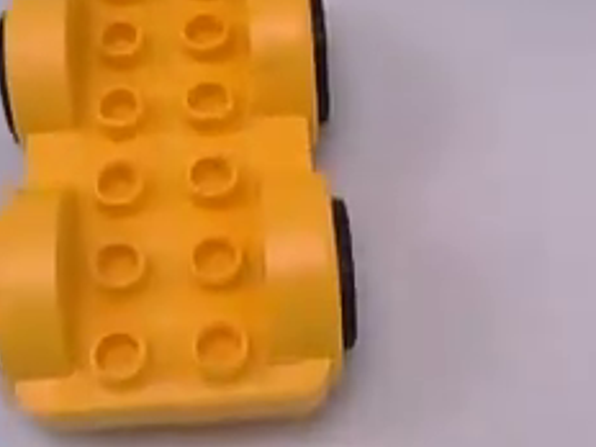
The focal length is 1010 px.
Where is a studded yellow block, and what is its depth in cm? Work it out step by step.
Pixel: (165, 263)
Edge pixels: (10, 199), (323, 178)
Size in the image = sqrt((323 - 10)**2 + (199 - 178)**2) = 314 px
True size ~ 5.2 cm
Distance = focal length * true size / size in the image = 1010 * 5.2 / 314 = 16.7 cm
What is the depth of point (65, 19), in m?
0.18
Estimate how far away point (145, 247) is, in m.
0.17
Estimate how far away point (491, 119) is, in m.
0.21
